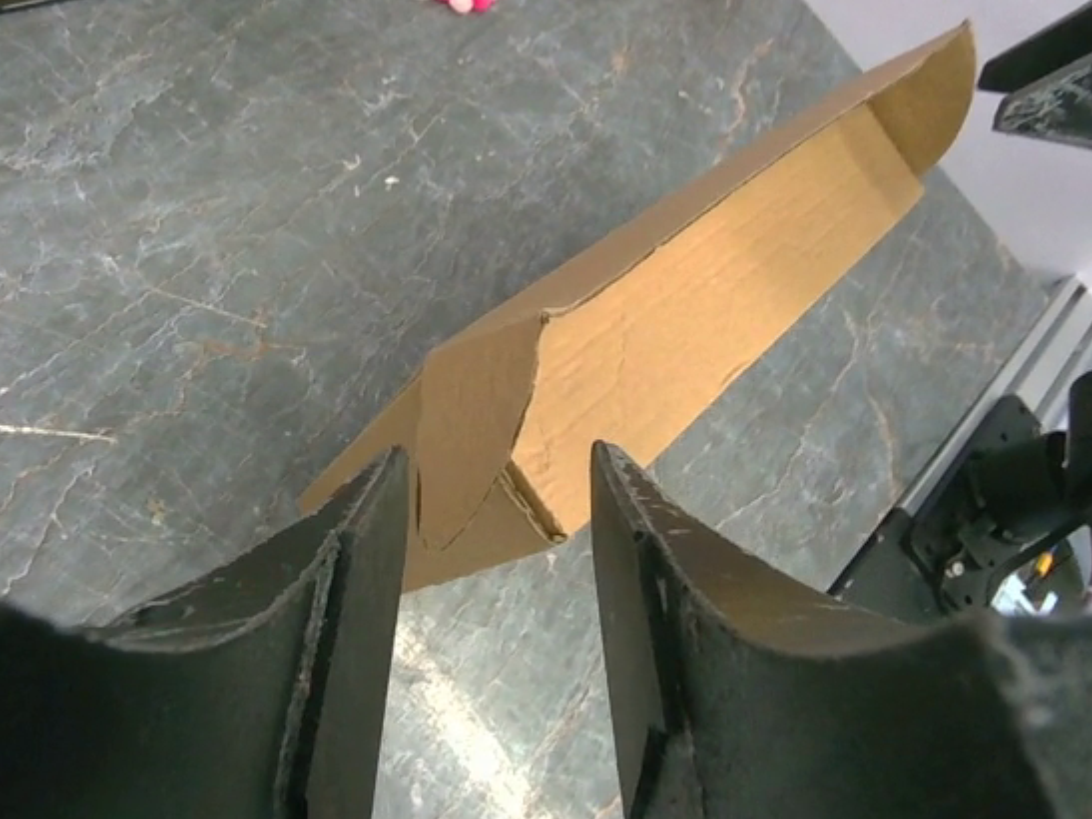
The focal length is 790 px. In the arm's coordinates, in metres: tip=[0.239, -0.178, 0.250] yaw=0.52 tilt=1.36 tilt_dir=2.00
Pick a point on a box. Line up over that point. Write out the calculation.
Box: pixel (629, 336)
Spot straight below the gripper: (305, 624)
Offset right in the image ≈ 0.066 m
Offset up in the image ≈ 0.066 m
Image right, in the arm's axes = (cos(yaw), sin(yaw)) = (cos(0.52), sin(0.52)) = (0.868, 0.497)
Image up, in the arm's axes = (-sin(yaw), cos(yaw)) = (-0.497, 0.868)
Move = offset right * image right + offset up * image up = 0.066 * (0.868, 0.497) + 0.066 * (-0.497, 0.868) = (0.024, 0.090) m
Target = tip + move = (0.239, -0.178) + (0.024, 0.090) = (0.263, -0.088) m
Length of the move = sqrt(0.024^2 + 0.090^2) = 0.093 m
Lined up already (within 0.02 m)? 0.093 >= 0.02, so no
